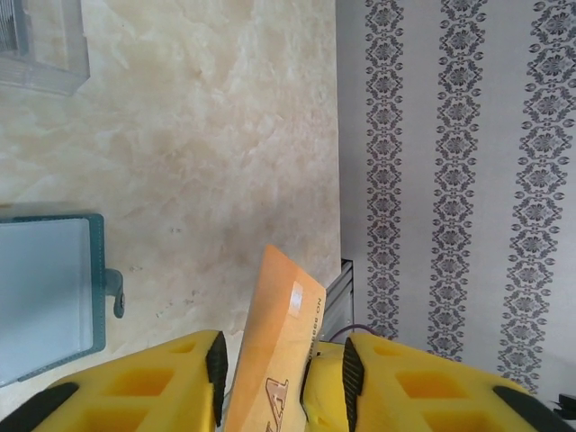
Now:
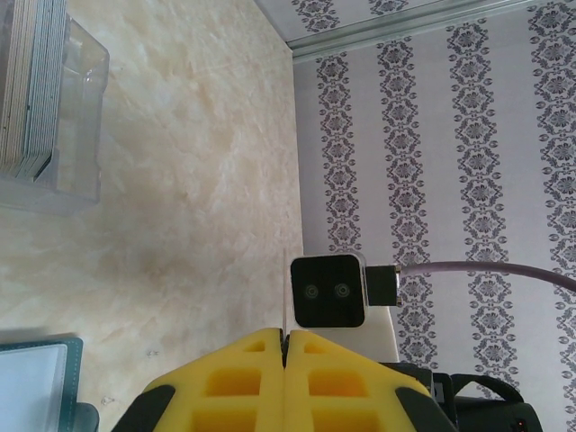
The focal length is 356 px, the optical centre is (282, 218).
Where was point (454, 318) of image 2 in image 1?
[495, 208]
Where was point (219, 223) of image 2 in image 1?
[239, 104]
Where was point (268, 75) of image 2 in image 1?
out of view
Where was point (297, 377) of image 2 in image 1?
on the gripper
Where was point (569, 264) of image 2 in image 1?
out of view
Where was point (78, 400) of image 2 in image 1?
[106, 267]
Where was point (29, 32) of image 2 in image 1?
out of view
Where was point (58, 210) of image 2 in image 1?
[57, 88]
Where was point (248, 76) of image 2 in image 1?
out of view
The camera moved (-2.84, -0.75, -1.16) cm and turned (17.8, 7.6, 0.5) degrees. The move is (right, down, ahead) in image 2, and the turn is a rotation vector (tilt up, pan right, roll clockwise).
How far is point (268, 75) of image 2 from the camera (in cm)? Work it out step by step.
Match in image 1: out of view, so can't triangulate
Estimated depth ≈ 61.5 cm
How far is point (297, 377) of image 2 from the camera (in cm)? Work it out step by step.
Match in image 1: it moves with the camera, so can't triangulate
Estimated depth ≈ 6.7 cm
